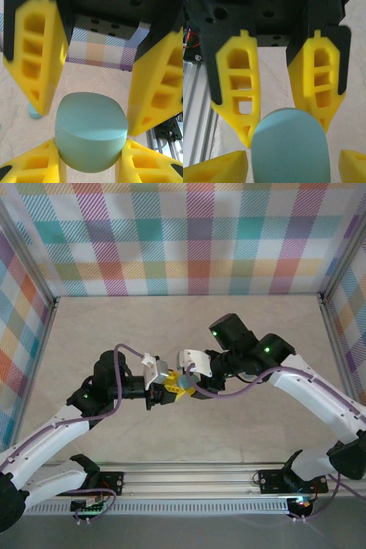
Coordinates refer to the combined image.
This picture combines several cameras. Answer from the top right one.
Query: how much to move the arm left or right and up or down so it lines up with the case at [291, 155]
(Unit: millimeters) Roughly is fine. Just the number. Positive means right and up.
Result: -1, +13
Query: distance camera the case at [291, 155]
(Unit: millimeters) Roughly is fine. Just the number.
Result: 79
